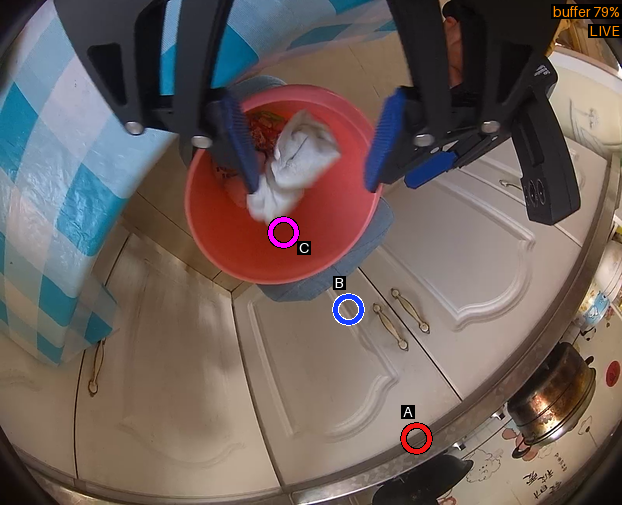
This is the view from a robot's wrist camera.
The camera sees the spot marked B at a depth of 0.537 m.
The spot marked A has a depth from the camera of 0.280 m.
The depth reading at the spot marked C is 0.366 m.
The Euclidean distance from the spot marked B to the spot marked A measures 0.329 m.
